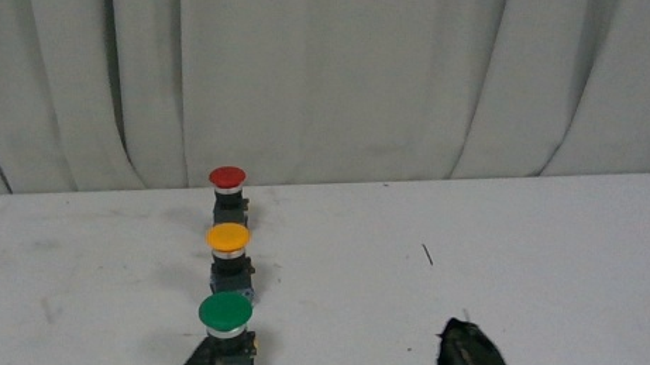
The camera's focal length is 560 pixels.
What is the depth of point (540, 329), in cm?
48.0
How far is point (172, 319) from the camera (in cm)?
50.2
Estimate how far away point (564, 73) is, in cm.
61.3
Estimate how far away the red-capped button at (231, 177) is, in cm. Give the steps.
True size ≈ 3.6 cm
Endpoints: (209, 177), (244, 177)
Size in the image = 244 - 209 = 35 px
Depth = focal length × true size / size in the image = 560 × 3.6 / 35 = 57.6 cm
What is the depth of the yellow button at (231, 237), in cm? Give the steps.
True size ≈ 3.7 cm
Endpoints: (206, 237), (250, 237)
Size in the image = 250 - 206 = 44 px
Depth = focal length × true size / size in the image = 560 × 3.7 / 44 = 47.1 cm
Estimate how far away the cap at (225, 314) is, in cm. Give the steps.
True size ≈ 3.6 cm
Endpoints: (199, 314), (250, 314)
Size in the image = 250 - 199 = 51 px
Depth = focal length × true size / size in the image = 560 × 3.6 / 51 = 39.5 cm
